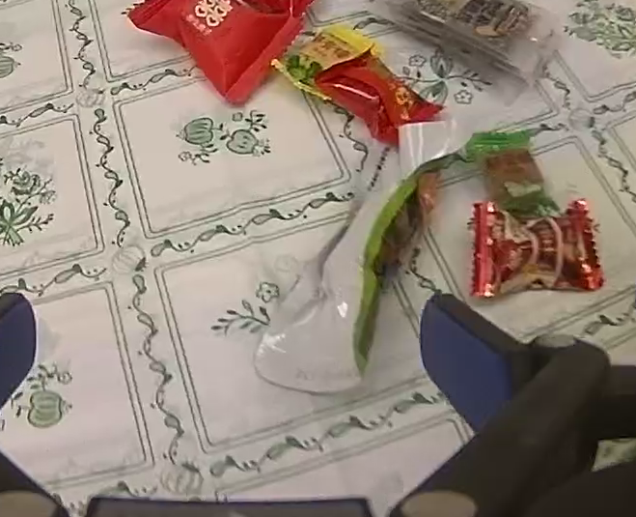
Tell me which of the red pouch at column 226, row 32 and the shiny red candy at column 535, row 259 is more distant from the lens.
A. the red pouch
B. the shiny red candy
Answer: A.
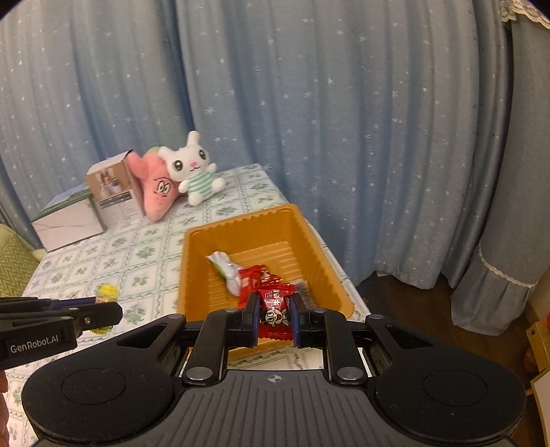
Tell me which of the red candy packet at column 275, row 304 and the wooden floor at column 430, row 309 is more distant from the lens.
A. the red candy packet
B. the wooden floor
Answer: B.
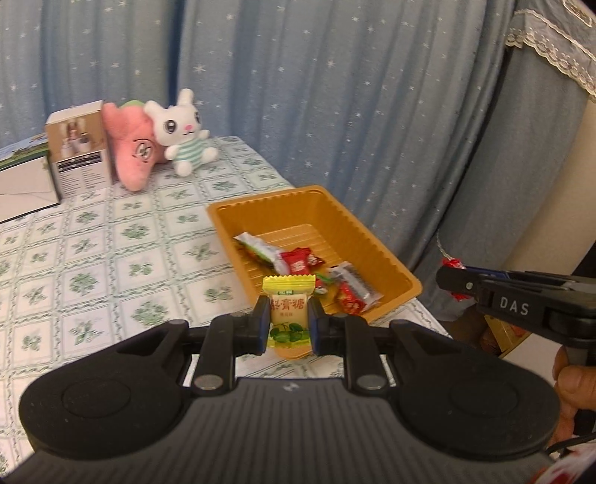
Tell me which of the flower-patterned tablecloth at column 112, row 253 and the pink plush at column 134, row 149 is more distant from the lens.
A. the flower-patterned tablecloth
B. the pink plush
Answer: B.
